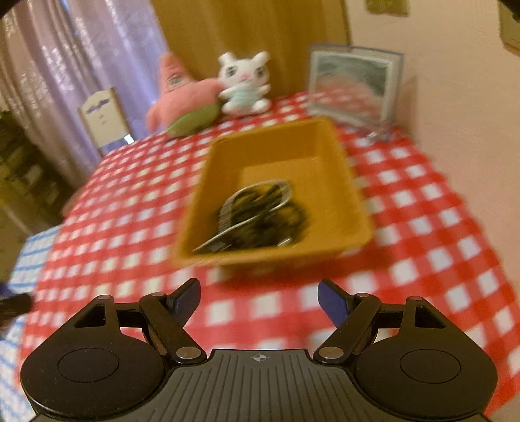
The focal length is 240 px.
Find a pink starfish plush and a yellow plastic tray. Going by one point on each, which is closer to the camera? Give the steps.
Pink starfish plush: at (187, 107), depth ≈ 53.2 cm
Yellow plastic tray: at (304, 151), depth ≈ 40.8 cm
Comparison: 40.8 < 53.2
Answer: yellow plastic tray
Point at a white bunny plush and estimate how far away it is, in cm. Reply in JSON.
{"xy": [244, 78], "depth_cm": 52.3}
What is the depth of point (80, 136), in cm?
142.7
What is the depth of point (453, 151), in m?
0.275
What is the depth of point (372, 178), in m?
0.348
